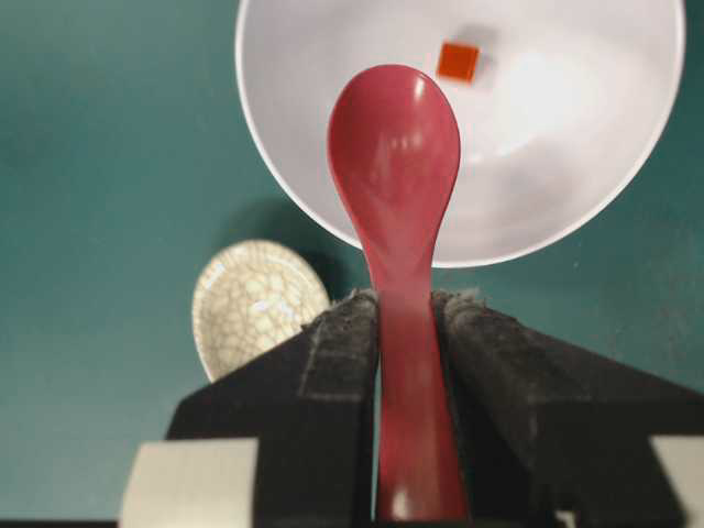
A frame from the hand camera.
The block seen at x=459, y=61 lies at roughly 292 mm from the camera.
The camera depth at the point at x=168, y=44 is 332 mm.
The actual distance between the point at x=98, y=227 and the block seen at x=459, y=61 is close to 187 mm.
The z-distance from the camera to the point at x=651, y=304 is 311 mm.
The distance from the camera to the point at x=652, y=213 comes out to 307 mm.
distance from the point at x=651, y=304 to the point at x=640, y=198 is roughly 46 mm
